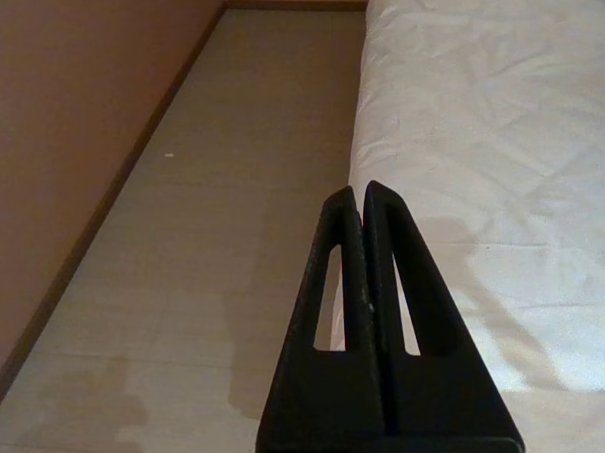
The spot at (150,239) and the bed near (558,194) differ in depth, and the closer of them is the bed near (558,194).
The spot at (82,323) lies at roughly 117.8 centimeters from the camera.
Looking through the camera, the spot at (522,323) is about 45.5 centimeters away.
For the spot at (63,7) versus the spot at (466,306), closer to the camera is the spot at (466,306).
